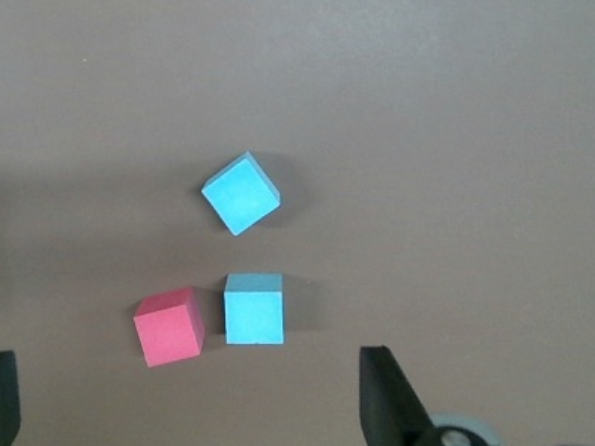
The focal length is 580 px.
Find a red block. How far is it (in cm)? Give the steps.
Location: (170, 326)
Edges: (161, 292), (177, 361)
Apparent size = sqrt((177 - 161)^2 + (361 - 292)^2) = 71 px
Physical size ≈ 7.7 cm
Distance from the camera = focal length * physical size / apparent size = 580 * 7.7 / 71 = 62.9 cm
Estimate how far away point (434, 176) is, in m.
0.645
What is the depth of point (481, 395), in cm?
67.1
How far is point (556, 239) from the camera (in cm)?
64.4
